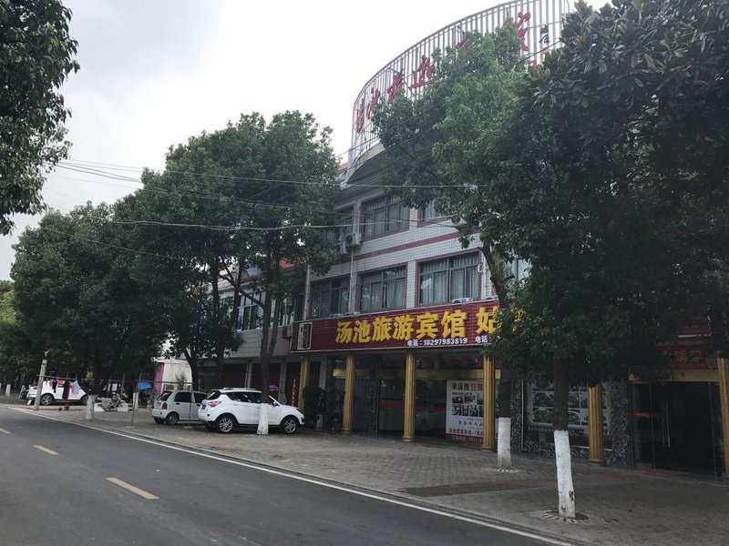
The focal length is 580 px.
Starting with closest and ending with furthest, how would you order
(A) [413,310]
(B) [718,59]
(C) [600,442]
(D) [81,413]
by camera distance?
1. (B) [718,59]
2. (C) [600,442]
3. (A) [413,310]
4. (D) [81,413]

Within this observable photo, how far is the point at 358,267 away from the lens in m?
24.8

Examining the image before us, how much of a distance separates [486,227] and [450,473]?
20.9ft

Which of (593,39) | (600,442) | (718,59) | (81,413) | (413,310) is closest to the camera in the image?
(718,59)

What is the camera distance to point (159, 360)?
159 ft

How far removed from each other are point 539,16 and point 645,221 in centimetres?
1052

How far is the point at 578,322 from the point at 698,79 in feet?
12.3

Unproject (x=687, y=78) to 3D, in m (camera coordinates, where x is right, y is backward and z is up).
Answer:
(3.89, -6.93, 2.34)

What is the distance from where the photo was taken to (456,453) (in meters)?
17.7

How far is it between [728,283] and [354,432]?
16657mm

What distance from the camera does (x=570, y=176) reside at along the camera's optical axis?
9094mm

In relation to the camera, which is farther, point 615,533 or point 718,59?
point 615,533

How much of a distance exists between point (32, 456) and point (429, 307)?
12.7m

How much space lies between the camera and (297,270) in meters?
27.3

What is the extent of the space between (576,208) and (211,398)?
17057mm

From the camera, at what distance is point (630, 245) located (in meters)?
9.12

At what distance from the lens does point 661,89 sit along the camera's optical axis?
7.27 meters

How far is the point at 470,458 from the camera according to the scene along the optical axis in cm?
1648

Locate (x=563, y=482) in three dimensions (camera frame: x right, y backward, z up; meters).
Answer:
(3.06, -8.86, -3.23)

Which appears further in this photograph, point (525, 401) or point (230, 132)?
point (230, 132)

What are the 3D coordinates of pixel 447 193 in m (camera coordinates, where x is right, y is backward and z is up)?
(2.15, -14.83, 2.05)

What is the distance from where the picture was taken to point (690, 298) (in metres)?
9.70

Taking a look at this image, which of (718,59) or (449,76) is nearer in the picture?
(718,59)
